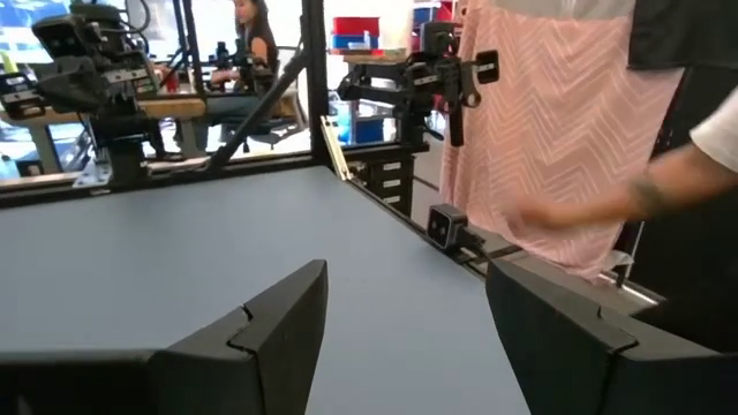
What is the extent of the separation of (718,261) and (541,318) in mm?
2119

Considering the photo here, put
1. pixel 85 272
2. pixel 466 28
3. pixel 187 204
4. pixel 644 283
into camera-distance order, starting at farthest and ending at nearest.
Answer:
pixel 466 28
pixel 644 283
pixel 187 204
pixel 85 272

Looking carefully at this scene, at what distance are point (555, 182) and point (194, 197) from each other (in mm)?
1933

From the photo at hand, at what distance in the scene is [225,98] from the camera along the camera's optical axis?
208.6cm

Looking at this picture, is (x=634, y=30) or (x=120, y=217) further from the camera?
(x=634, y=30)

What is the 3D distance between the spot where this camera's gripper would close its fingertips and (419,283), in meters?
0.317

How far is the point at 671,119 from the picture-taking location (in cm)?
155.5

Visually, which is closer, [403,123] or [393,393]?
[393,393]

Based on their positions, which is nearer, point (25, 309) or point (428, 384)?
point (428, 384)

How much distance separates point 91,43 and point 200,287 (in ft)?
1.245

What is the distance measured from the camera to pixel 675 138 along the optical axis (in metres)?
1.567

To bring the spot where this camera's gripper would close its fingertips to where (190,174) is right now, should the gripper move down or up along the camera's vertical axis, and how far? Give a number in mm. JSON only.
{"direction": "up", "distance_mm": 90}

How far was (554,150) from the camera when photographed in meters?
2.019

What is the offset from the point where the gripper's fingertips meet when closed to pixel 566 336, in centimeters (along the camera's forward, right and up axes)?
(-4.0, 2.6, -0.4)

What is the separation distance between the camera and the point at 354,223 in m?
0.564

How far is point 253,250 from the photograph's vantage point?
0.488 m

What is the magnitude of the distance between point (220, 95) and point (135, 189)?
1558mm

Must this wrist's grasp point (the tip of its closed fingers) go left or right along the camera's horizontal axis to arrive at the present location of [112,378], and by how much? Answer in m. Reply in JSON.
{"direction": "left", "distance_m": 0.035}

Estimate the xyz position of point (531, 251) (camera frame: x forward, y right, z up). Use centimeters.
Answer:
(224.4, 95.4, -24.9)

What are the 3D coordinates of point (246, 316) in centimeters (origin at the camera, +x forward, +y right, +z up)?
(7.0, -2.4, -2.0)

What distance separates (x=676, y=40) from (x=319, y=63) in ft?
4.754

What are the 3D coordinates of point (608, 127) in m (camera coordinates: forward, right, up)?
(1.732, 1.102, 0.390)

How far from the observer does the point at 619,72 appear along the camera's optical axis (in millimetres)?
1618

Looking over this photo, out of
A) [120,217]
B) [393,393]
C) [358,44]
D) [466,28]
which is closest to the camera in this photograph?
[393,393]

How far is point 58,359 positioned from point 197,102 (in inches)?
86.77

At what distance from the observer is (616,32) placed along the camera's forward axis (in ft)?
5.213

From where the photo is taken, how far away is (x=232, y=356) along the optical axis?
0.055 m
